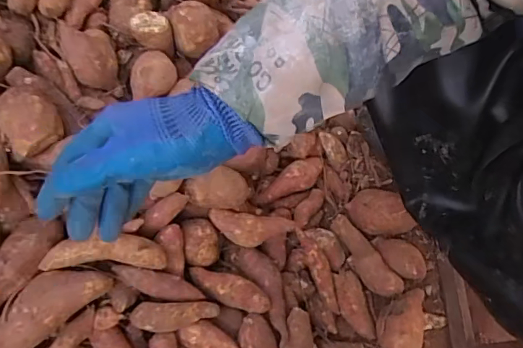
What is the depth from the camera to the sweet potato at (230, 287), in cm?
64.6
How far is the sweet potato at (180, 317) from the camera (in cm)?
58.5
